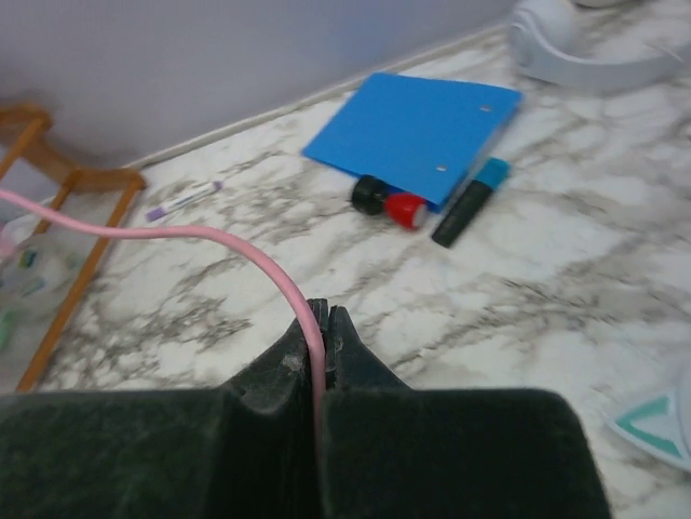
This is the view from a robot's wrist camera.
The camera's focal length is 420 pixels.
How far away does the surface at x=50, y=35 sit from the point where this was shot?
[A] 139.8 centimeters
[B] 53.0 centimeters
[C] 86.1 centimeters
B
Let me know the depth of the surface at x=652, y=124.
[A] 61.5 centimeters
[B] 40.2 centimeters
B
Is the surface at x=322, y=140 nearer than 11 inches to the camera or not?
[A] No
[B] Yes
A
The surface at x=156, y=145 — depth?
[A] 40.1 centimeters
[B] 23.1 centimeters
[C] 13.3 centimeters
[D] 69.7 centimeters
D
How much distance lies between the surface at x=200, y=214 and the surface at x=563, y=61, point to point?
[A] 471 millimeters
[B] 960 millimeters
A
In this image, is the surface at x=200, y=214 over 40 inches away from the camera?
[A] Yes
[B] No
B
